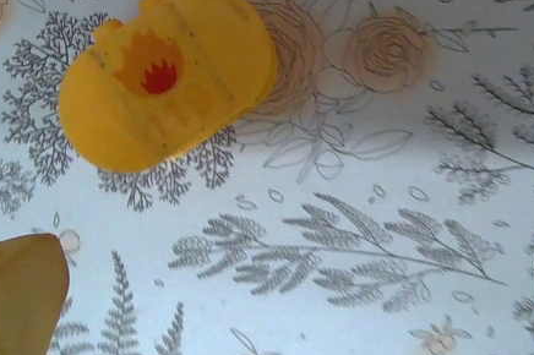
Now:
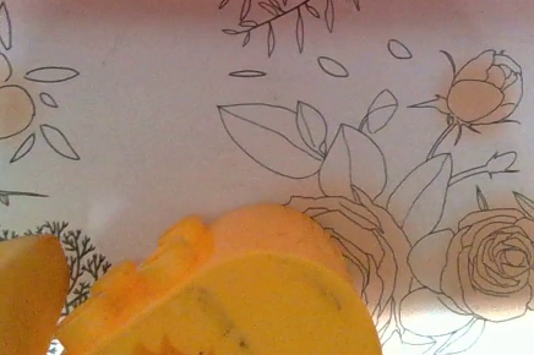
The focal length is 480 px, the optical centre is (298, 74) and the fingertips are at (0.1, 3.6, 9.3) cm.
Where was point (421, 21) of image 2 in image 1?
out of view
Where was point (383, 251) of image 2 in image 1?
[305, 41]
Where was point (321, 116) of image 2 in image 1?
out of view
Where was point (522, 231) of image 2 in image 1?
[401, 33]
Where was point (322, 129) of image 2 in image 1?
out of view
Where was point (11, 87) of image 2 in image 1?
out of view
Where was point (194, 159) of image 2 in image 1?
out of view
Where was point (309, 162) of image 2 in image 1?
out of view
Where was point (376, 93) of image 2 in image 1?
out of view
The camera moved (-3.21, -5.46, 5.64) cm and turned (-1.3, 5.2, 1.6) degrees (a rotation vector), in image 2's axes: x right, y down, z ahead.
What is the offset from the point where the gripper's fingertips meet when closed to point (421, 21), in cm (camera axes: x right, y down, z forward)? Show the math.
In image 1: out of view, so can't triangulate
Estimated depth ≈ 10.9 cm
Right of the camera = (x - centre x) × depth / focal length = (421 - 298) × 10.9 / 480 = 2.8 cm
Down from the camera = (y - centre y) × depth / focal length = (21 - 74) × 10.9 / 480 = -1.2 cm
From the fingertips = (right, down, depth) - fingertips = (2.8, -1.2, 10.9) - (0.1, 3.6, 9.3) = (2.7, -4.8, 1.6) cm
Between the fingers? no
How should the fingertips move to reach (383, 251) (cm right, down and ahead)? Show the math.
In image 1: (305, 41)
Lens distortion: small
Without the rotation = (305, 41) rotated by (1.3, -5.2, -1.6) degrees = (260, 30)
Parallax in y = 30 - 251 = -221 px
Pixels from centre = 30 - 74 = -44 px
Depth = (focal length × move down - pixels from centre × move ahead) / parallax = (480 × (-5.46) - (-44) × 5.64) / (-221) = (-2620.8 - (-248.16)) / (-221) = -2372.64 / (-221) = 10.7 cm
Right of the camera = (x - centre x) × depth / focal length = (383 - 298) × 10.7 / 480 = 1.9 cm
Down from the camera = (y - centre y) × depth / focal length = (251 - 74) × 10.7 / 480 = 3.9 cm
From the fingertips = (right, down, depth) - fingertips = (1.9, 3.9, 10.7) - (0.1, 3.6, 9.3) = (1.8, 0.3, 1.4) cm
Between the fingers? maybe
